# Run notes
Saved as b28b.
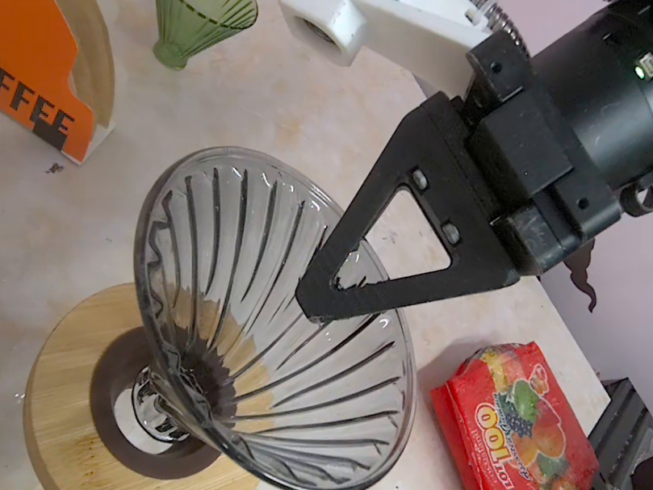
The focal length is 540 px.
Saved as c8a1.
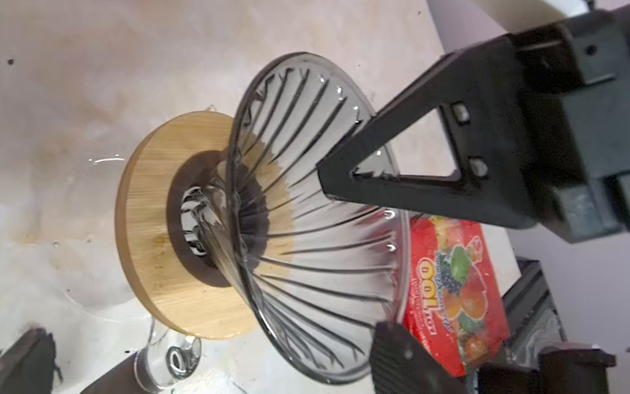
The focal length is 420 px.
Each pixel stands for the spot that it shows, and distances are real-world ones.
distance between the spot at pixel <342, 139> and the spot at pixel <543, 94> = 7.5 cm
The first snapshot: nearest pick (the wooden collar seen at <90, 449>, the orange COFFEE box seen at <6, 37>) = the wooden collar
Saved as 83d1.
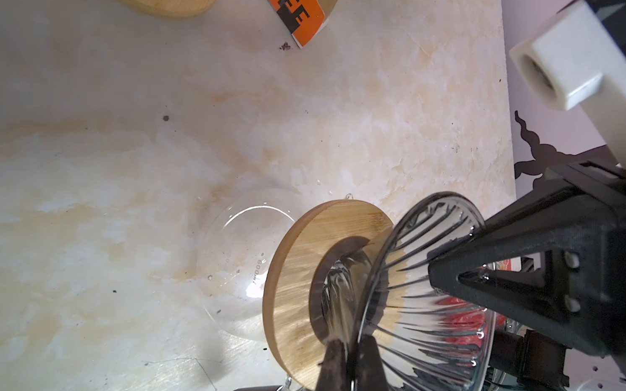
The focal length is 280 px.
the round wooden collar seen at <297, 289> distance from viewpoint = 14.4 cm
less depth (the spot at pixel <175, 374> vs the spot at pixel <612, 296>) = the spot at pixel <612, 296>
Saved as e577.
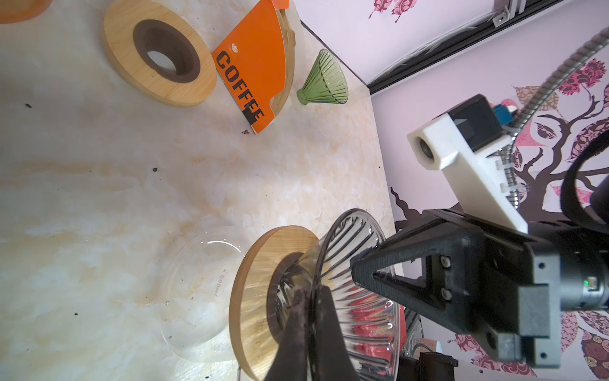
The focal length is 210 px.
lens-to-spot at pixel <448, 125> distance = 14.3 cm
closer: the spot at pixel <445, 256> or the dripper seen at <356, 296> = the spot at pixel <445, 256>
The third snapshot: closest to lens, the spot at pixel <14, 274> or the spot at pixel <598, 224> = the spot at pixel <598, 224>
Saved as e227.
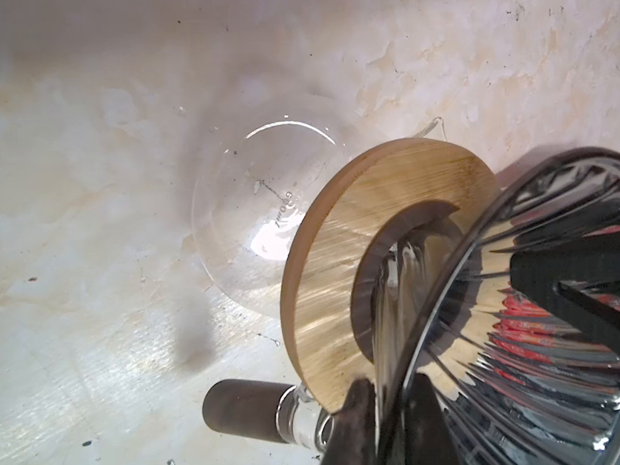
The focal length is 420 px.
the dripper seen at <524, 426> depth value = 14.2 cm
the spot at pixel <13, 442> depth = 22.2 cm
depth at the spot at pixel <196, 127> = 22.5 cm
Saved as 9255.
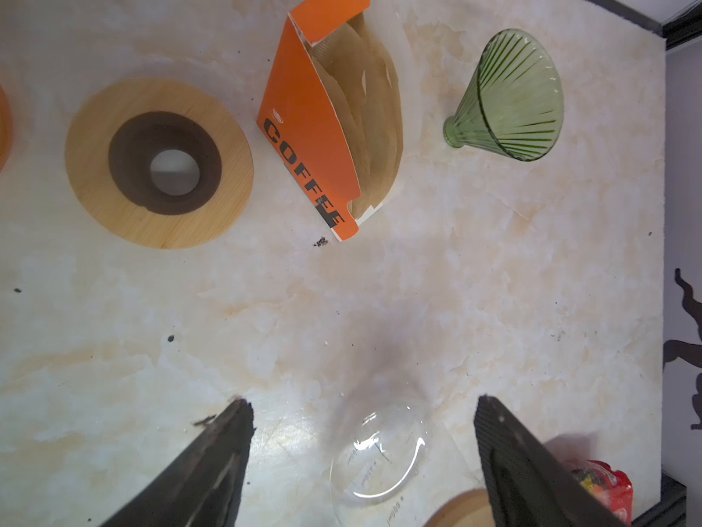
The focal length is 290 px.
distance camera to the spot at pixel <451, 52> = 29.1 cm
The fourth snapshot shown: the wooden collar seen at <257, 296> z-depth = 13.3 cm
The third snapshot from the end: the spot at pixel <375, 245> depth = 16.8 cm
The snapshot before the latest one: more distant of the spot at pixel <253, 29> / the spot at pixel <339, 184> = the spot at pixel <253, 29>
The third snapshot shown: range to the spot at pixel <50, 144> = 18.9 cm
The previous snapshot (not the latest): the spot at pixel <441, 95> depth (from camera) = 29.9 cm
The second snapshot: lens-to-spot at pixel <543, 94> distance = 15.8 cm
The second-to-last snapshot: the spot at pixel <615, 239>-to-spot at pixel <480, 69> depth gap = 20.7 cm
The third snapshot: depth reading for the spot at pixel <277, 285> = 13.9 cm
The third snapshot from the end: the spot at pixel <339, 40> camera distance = 62.7 cm
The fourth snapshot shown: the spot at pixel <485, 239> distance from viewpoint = 13.6 cm
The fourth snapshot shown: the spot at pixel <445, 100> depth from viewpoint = 70.2 cm
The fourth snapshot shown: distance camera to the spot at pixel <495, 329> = 12.1 cm
